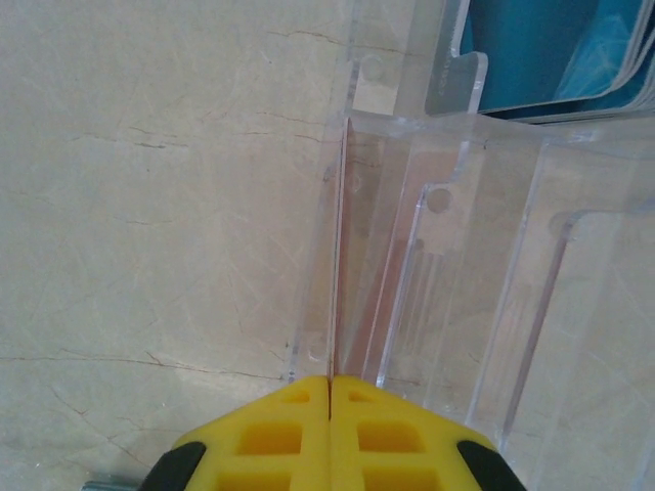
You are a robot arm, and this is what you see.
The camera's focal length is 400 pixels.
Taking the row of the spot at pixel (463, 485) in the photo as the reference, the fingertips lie above it.
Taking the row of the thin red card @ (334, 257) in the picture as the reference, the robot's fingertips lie below it.
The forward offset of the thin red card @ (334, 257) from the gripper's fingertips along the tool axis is 0.057 m.
